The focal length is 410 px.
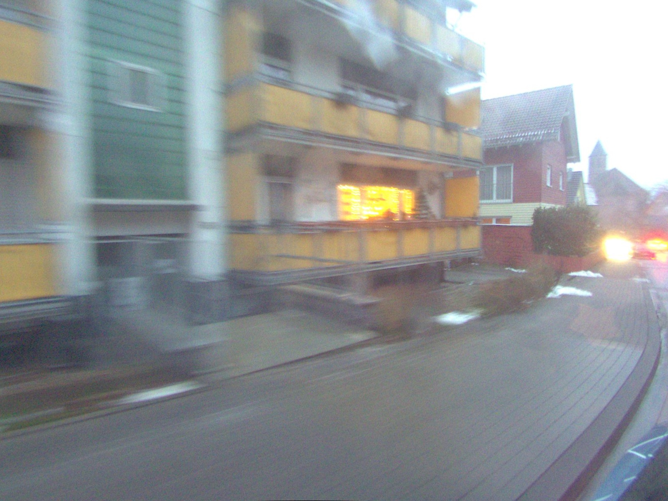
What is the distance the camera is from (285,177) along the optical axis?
1046cm

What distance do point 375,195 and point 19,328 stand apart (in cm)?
992

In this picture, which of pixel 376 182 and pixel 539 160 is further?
pixel 539 160

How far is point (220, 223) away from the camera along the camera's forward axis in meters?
9.11

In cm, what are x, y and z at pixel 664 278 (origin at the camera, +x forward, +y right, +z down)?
(1818, 1372, 112)

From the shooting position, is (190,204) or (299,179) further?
(299,179)

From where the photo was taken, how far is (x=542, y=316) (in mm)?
8005

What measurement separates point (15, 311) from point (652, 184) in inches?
4029

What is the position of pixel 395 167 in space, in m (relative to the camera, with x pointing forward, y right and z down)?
(13.35, 1.95, -2.55)

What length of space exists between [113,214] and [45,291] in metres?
2.78

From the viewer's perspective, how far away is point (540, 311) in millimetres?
8422

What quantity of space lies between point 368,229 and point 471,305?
3.12 m

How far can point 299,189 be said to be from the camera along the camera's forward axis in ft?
35.0

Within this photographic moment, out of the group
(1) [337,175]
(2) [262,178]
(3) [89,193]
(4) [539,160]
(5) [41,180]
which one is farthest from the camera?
(4) [539,160]

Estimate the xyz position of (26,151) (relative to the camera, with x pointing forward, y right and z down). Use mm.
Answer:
(6536, -5083, -1571)

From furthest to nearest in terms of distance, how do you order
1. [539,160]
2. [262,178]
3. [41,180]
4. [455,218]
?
[539,160], [455,218], [262,178], [41,180]

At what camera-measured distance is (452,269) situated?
60.8ft

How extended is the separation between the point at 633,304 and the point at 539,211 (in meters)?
10.3

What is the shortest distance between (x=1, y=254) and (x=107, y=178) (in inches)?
106

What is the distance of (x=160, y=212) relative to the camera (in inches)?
346

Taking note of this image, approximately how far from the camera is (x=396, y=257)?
11.3 m

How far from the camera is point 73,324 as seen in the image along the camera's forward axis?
7.11m

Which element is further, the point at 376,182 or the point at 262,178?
the point at 376,182
